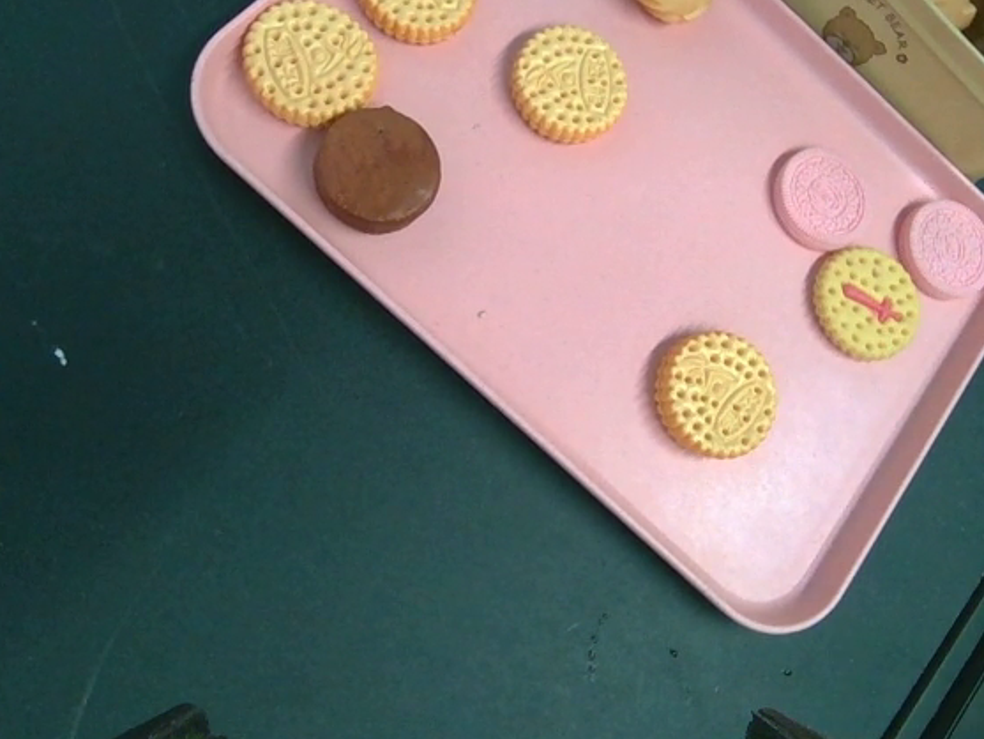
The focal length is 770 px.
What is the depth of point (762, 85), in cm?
33.4
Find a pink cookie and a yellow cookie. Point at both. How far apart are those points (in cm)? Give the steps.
Pink cookie: at (817, 188), depth ≈ 32.3 cm
Yellow cookie: at (864, 290), depth ≈ 31.7 cm
Gap across the image ≈ 4.7 cm
Depth gap = 32.3 - 31.7 = 0.6 cm
Straight-line distance = √(gap across the image² + depth gap²) = √(4.7² + 0.6²) = 4.7 cm
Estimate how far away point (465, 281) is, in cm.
28.5
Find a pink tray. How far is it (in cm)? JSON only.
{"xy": [599, 246], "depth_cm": 30.0}
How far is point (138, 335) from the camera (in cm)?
25.7
